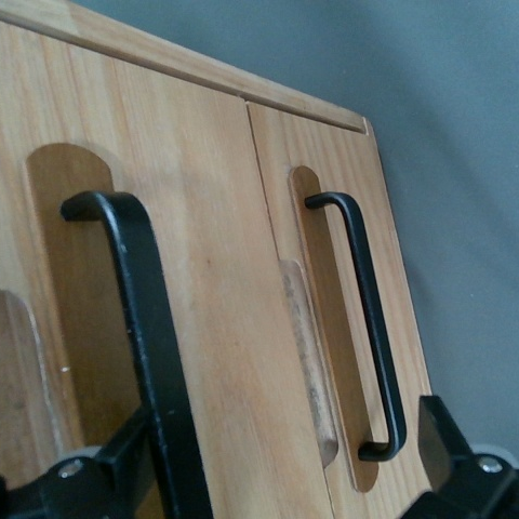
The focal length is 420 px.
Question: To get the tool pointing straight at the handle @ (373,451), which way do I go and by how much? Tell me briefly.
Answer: Approximately 0.042 m to the right and 0.070 m down.

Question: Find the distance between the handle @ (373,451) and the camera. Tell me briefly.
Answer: Depth: 0.244 m.

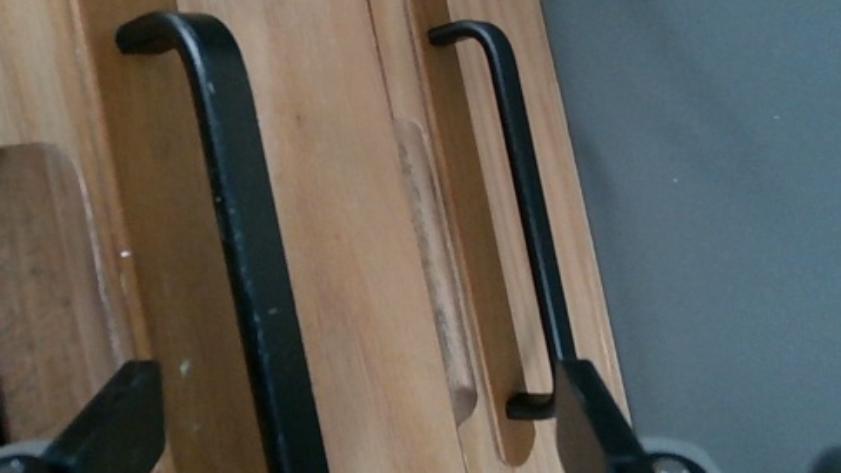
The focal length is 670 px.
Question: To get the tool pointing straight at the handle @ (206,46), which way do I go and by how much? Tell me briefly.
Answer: Approximately 0.030 m to the left and 0.075 m up.

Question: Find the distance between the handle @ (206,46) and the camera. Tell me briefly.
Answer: Depth: 0.143 m.

